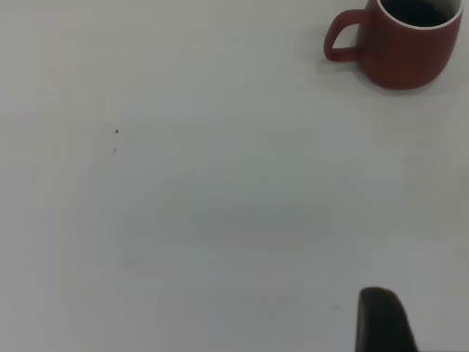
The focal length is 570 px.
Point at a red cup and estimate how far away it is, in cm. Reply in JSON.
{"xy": [405, 29], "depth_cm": 49.6}
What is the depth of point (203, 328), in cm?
47.3
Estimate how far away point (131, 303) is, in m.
0.483
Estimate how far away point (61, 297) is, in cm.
48.6
